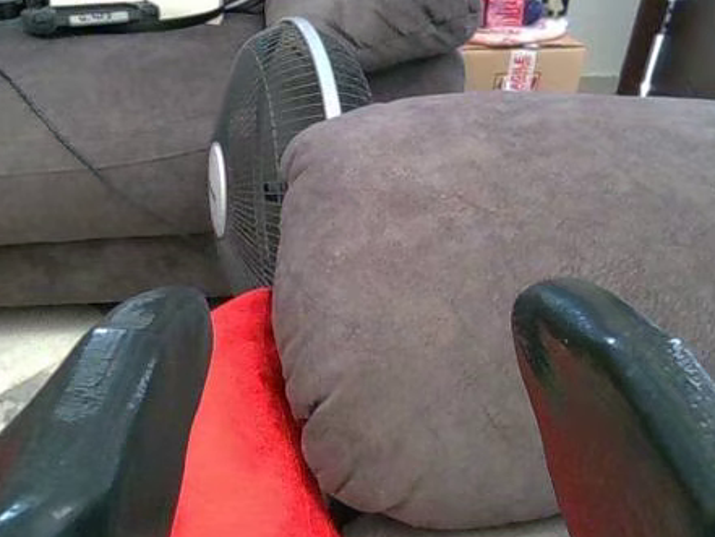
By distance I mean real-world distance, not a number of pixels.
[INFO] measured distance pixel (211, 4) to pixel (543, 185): 84.3cm
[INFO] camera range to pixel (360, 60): 78.9cm
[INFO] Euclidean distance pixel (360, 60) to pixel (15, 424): 77.5cm
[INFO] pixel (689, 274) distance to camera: 33.1cm
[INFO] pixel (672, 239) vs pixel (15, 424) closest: pixel (15, 424)
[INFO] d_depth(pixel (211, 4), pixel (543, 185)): 67.7cm
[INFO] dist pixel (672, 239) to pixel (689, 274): 1.9cm
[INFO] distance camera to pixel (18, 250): 89.1cm
